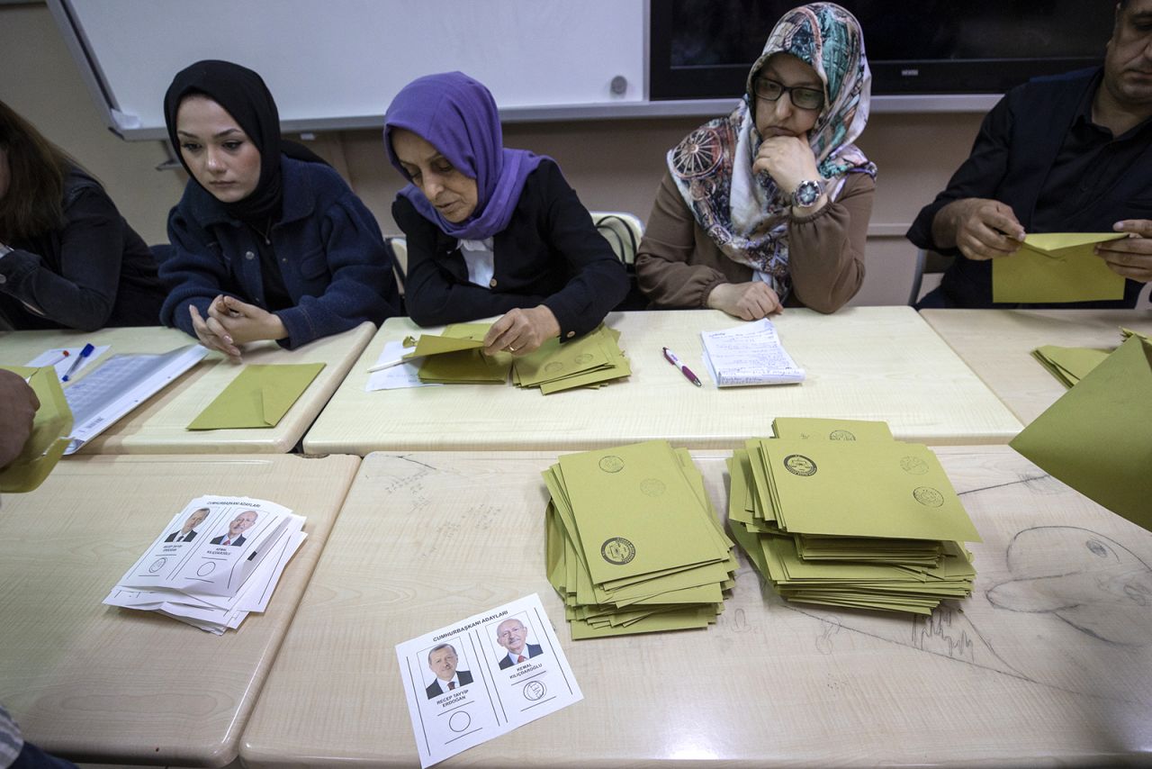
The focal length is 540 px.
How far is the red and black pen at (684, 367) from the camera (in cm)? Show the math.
Edge pixels: (662, 348), (701, 387)
Real size across the line of sight ≈ 11.9 cm
Apparent size = √((701 - 662)² + (387 - 348)²) = 55 px
Distance from the camera = focal length · real size / apparent size = 540 · 11.9 / 55 = 116.8 cm
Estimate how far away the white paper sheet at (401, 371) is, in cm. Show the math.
Edge pixels: (365, 386), (425, 386)
Real size across the line of sight ≈ 13.7 cm
Apparent size = 425 - 365 = 60 px
Distance from the camera = focal length · real size / apparent size = 540 · 13.7 / 60 = 123.3 cm
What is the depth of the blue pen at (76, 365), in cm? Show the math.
Edge pixels: (92, 344), (61, 381)
Real size across the line of sight ≈ 12.2 cm
Apparent size = √((92 - 61)² + (381 - 344)²) = 48 px
Distance from the camera = focal length · real size / apparent size = 540 · 12.2 / 48 = 137.2 cm
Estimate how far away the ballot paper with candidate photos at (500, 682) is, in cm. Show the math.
Edge pixels: (408, 712), (561, 645)
Real size across the line of sight ≈ 20.2 cm
Apparent size = √((561 - 408)² + (712 - 645)²) = 167 px
Distance from the camera = focal length · real size / apparent size = 540 · 20.2 / 167 = 65.3 cm
